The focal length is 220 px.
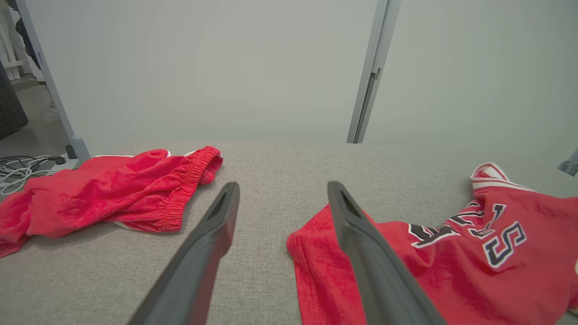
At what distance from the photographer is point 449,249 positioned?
199 millimetres

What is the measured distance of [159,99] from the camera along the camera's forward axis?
0.713 meters

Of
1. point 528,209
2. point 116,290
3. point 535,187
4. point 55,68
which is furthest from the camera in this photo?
point 55,68

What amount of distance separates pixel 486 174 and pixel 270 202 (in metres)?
0.347

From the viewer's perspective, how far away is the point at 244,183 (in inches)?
13.18

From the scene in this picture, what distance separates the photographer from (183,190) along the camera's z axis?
0.932 ft

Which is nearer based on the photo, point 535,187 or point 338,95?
point 535,187

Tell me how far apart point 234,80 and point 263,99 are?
0.351 ft

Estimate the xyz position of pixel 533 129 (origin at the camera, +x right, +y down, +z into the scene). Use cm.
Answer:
(99.5, -18.2, 84.1)

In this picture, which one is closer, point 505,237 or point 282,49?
point 505,237

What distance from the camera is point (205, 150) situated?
329mm

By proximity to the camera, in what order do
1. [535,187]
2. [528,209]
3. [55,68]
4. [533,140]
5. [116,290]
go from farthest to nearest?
[533,140]
[55,68]
[535,187]
[528,209]
[116,290]

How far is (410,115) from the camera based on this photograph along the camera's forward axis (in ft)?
2.639

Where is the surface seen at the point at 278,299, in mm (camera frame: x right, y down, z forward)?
(-9, 114, 197)

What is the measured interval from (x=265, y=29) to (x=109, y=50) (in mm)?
469

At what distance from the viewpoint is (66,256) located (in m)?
0.217

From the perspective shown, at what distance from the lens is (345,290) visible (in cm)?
19.3

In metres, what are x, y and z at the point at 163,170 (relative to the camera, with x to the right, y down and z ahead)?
(-0.161, -0.004, 0.282)

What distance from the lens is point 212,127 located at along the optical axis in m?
0.772

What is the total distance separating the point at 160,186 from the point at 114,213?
2.26 inches

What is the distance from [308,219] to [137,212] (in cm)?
20.0

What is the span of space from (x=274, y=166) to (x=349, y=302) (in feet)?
0.805

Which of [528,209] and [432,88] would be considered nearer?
[528,209]
